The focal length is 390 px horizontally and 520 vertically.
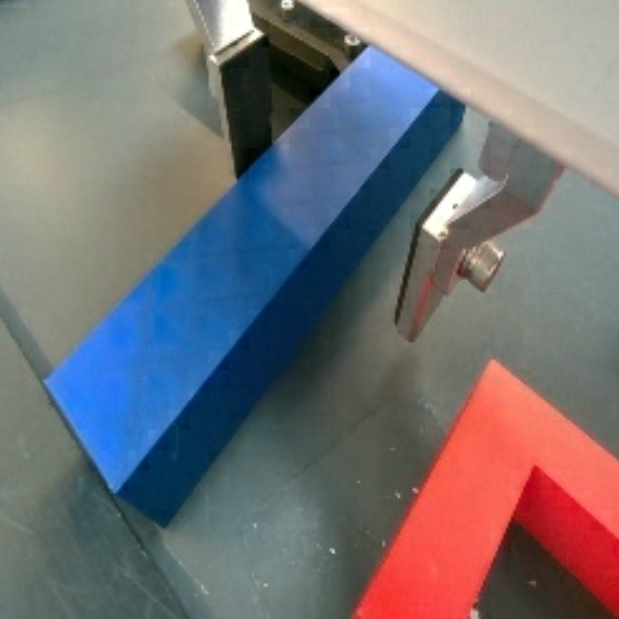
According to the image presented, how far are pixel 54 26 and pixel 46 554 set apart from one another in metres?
0.273

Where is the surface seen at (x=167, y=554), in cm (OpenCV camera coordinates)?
(-4.6, 6.0, 12.6)

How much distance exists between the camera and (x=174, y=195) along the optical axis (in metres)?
0.193

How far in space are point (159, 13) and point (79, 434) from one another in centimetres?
24.3

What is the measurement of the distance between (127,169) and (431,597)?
0.643 ft

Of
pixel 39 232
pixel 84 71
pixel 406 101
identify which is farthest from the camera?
pixel 84 71

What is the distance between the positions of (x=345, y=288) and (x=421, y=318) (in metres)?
0.036

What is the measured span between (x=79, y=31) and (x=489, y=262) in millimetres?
284

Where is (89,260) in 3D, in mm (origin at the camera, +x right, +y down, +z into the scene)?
(-101, -17, 178)

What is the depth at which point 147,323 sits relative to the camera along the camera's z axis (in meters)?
0.119

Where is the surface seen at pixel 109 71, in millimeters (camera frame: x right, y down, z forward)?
(-124, -111, 239)

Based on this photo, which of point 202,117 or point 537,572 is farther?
point 202,117

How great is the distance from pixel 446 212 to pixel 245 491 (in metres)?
0.095

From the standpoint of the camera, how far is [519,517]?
0.124m

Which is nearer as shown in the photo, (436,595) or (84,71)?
(436,595)

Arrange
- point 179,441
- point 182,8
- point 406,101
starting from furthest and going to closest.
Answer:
1. point 182,8
2. point 406,101
3. point 179,441

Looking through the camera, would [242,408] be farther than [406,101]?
No

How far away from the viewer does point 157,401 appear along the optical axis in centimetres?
10.9

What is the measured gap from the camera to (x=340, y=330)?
159mm

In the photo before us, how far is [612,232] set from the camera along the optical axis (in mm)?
175

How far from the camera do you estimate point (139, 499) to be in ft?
0.357

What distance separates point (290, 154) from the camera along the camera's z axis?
0.485 feet

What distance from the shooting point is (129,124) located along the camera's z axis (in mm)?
217
